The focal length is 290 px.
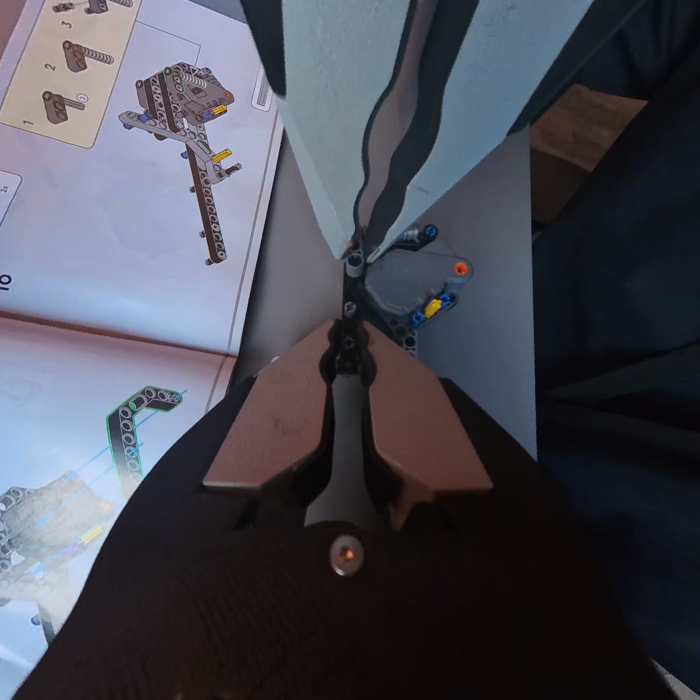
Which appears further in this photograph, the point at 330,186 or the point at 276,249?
the point at 276,249

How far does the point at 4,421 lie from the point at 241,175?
15.0 cm

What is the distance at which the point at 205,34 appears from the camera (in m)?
0.169

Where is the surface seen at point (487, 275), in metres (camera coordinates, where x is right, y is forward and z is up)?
(0.096, 0.204, 0.052)

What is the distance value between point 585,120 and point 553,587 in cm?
214.6

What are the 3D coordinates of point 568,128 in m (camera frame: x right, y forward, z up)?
(1.048, 1.405, 1.060)

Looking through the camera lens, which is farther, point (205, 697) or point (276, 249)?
point (276, 249)

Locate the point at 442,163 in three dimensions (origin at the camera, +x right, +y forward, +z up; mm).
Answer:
(27, 85, 54)

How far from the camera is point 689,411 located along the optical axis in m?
0.166

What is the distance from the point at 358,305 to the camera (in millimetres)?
143

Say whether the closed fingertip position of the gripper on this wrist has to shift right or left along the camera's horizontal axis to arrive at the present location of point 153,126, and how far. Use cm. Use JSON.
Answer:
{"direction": "left", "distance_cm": 10.2}

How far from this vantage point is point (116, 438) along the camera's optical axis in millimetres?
114

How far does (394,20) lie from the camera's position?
58mm

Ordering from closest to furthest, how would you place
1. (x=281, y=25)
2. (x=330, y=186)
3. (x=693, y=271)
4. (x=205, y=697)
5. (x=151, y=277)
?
(x=205, y=697), (x=281, y=25), (x=330, y=186), (x=151, y=277), (x=693, y=271)

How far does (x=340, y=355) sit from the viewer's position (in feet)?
0.438

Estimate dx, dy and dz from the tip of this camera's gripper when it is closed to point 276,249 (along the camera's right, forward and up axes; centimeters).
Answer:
(-4.1, 1.0, 4.0)

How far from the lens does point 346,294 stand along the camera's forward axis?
140 mm

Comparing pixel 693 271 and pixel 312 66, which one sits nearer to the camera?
pixel 312 66

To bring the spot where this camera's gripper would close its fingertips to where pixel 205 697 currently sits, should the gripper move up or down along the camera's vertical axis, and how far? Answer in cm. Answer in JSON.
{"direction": "down", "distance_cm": 5.9}

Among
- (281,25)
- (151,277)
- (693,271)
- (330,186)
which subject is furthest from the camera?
(693,271)

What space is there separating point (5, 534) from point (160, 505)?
10.6 cm

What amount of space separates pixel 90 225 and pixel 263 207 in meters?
0.080

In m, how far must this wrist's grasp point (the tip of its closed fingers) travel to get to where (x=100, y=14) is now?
0.207

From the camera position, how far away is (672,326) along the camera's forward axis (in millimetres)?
169

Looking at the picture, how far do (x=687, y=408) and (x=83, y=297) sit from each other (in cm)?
31.8

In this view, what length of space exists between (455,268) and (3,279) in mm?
198

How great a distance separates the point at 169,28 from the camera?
0.163 metres
